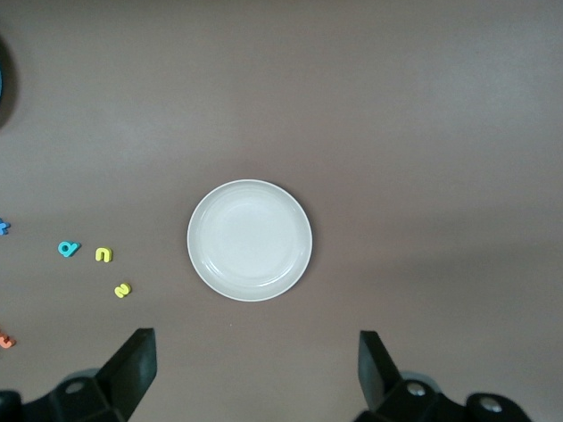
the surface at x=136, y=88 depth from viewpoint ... 546 mm
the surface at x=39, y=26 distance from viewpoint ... 539 mm
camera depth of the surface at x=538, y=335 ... 573 mm
